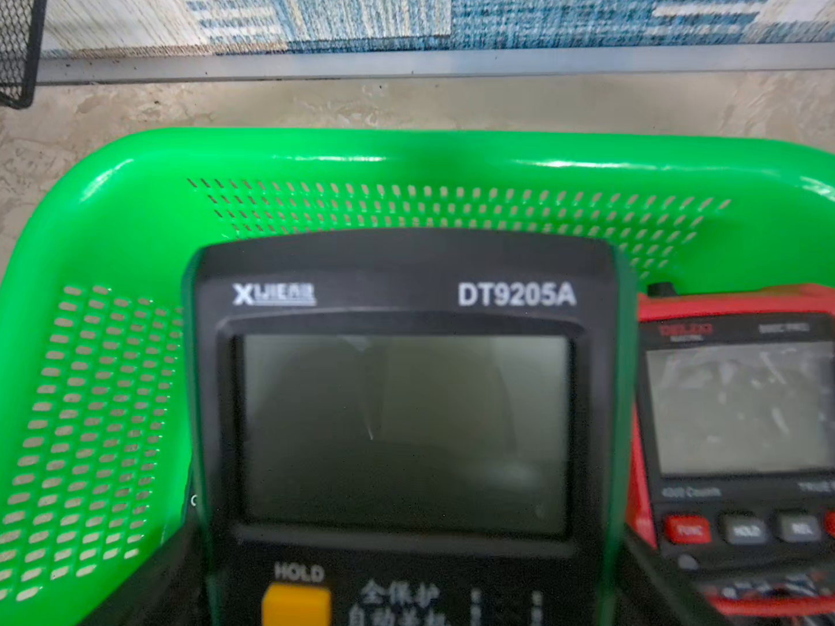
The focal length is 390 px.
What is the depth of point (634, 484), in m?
0.120
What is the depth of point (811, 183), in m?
0.145
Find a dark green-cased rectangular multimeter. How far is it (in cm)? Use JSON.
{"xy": [412, 369], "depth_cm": 7.1}
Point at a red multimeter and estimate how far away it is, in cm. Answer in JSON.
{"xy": [763, 499], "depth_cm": 11.7}
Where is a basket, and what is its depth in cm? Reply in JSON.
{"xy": [724, 214], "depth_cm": 16.6}
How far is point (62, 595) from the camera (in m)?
0.187
